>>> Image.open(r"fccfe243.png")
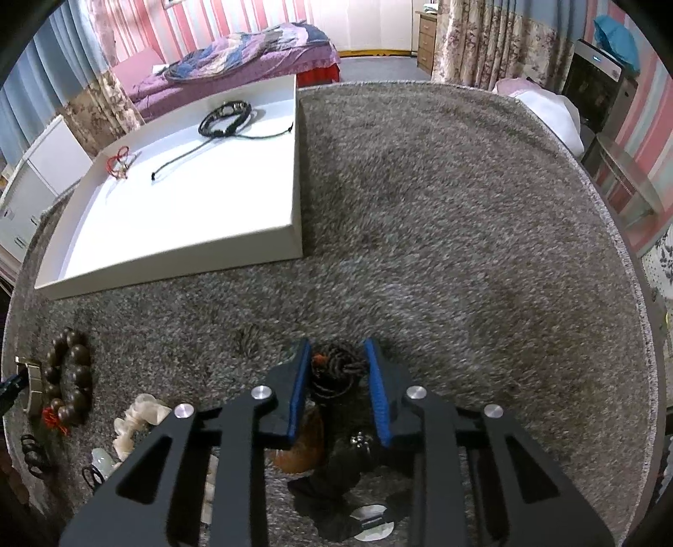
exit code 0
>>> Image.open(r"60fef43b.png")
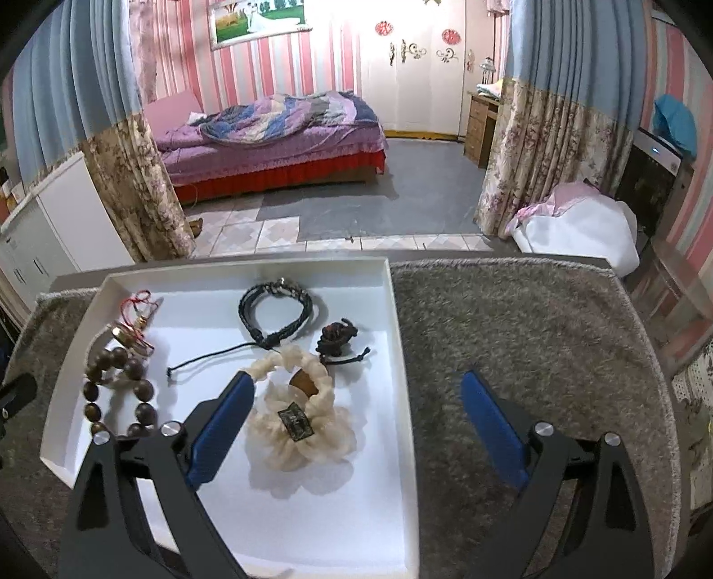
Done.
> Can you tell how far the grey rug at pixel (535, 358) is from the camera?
Roughly 8.1 inches.
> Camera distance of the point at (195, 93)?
It's about 105.8 inches away.
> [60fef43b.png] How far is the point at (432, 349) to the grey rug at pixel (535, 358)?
3.9 inches
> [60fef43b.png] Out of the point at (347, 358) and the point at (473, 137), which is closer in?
the point at (347, 358)
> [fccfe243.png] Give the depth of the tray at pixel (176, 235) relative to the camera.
Approximately 7.1 inches.
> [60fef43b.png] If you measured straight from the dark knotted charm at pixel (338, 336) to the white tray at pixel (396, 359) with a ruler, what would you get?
It comes to 1.9 inches.
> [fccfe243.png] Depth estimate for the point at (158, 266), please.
Roughly 5.8 inches from the viewpoint.
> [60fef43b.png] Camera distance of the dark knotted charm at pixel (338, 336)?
Close to 8.1 inches.
